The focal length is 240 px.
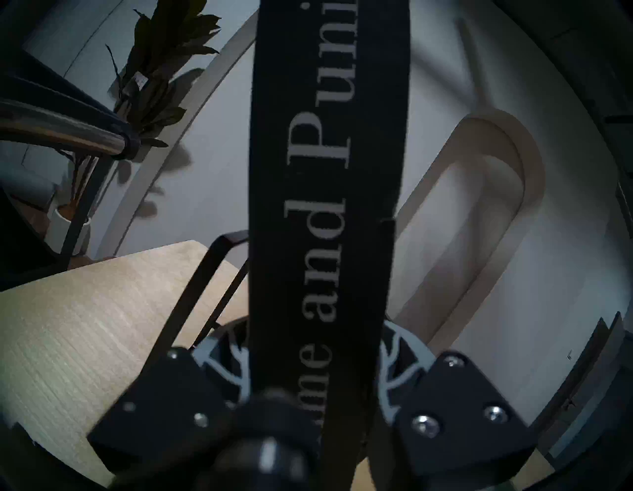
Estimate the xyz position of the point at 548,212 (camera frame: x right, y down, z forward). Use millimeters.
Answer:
(1559, -216, 1333)

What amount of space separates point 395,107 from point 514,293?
187.7 cm

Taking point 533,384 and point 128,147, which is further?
point 533,384

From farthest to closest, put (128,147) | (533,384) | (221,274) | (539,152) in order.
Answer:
1. (533,384)
2. (539,152)
3. (221,274)
4. (128,147)

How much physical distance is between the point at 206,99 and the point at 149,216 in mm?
797

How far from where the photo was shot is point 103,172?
0.974 feet

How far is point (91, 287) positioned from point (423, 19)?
1.889 meters

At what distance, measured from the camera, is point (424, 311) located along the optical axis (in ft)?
5.136

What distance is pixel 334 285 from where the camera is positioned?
58 millimetres

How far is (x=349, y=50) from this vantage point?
0.048 m

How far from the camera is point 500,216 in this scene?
59.76 inches

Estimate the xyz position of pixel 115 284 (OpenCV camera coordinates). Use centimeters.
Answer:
(-19.9, 3.9, 21.8)

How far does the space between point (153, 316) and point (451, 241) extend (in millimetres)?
1685

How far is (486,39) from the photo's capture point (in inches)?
46.53

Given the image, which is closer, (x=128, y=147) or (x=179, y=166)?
(x=128, y=147)

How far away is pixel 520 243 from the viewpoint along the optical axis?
1.347 m

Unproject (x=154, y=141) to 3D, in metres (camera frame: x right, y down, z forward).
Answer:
(-0.809, -0.528, 1.123)

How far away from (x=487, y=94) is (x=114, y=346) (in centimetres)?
188.5

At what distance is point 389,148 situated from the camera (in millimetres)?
51

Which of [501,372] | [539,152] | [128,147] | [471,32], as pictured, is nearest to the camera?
[128,147]

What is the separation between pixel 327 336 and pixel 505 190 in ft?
6.565

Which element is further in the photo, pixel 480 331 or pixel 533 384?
pixel 533 384

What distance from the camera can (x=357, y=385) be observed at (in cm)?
6.3
